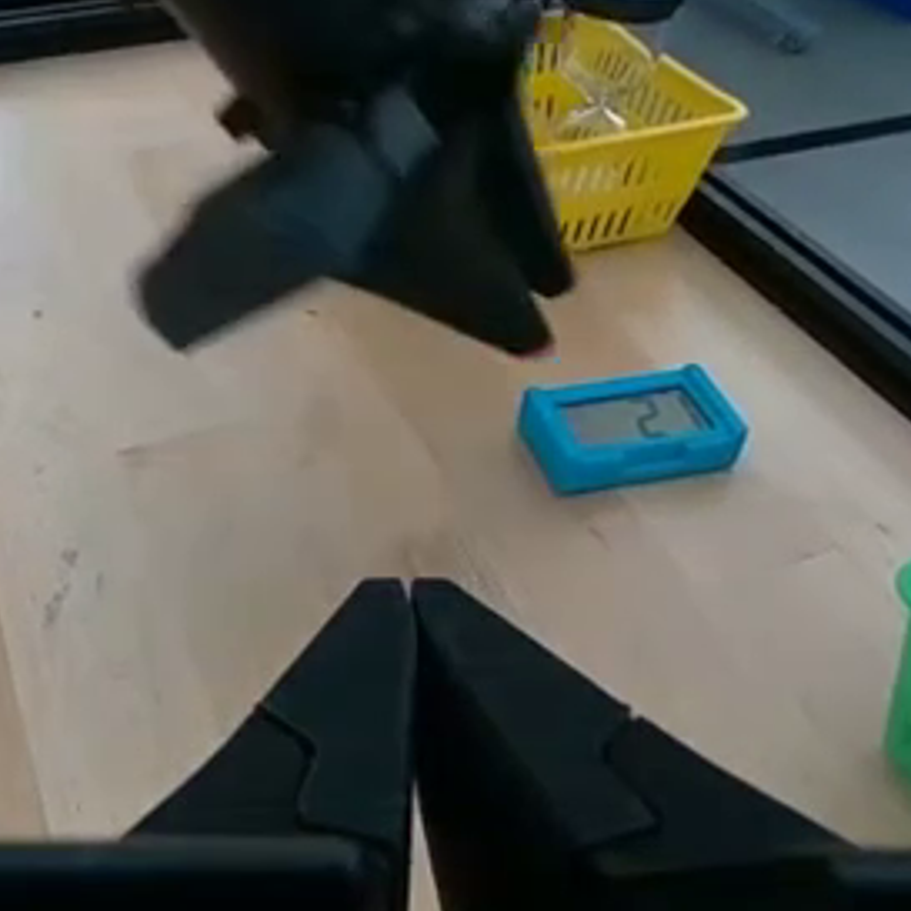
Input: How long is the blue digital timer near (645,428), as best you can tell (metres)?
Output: close to 0.07 metres
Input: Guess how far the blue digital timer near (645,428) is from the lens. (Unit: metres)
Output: 0.34 metres from the camera.
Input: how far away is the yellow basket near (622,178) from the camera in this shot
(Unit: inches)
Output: Close to 16 inches.
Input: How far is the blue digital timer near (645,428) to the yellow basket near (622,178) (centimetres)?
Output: 12 centimetres or so.
